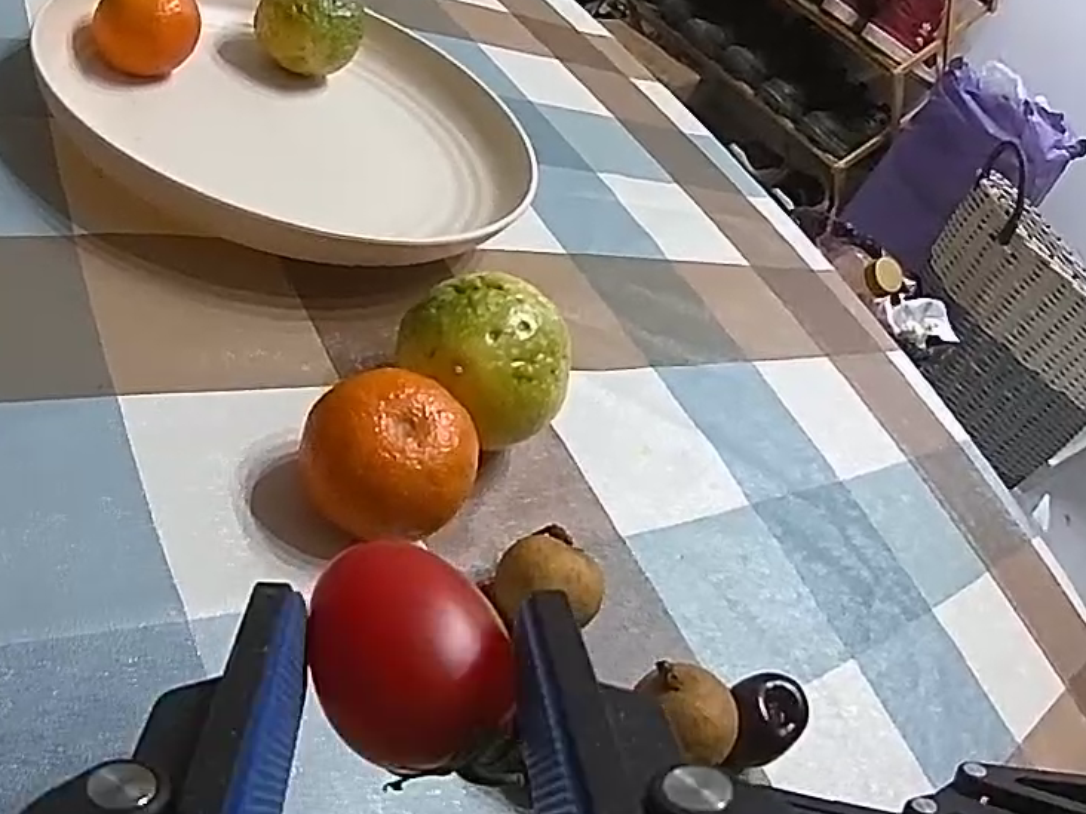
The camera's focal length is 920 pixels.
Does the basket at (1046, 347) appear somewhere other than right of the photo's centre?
No.
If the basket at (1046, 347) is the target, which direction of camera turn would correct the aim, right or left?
Right.
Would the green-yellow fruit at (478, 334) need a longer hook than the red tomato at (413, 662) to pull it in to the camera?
Yes.
